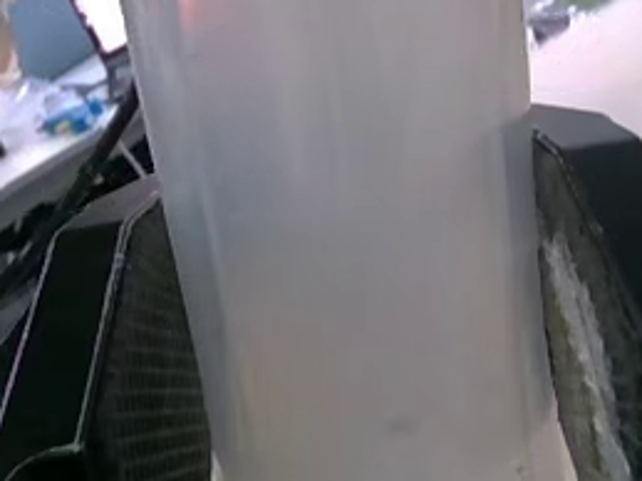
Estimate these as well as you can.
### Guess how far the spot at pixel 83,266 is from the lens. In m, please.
Approximately 0.078 metres.

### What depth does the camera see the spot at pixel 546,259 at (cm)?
Approximately 9.0 centimetres.

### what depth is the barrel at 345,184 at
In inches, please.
Approximately 3.2 inches.

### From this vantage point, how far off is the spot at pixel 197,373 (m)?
Approximately 0.091 metres.

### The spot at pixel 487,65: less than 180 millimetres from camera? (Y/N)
Y.

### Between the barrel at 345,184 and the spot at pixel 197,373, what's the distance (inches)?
Approximately 0.9 inches.

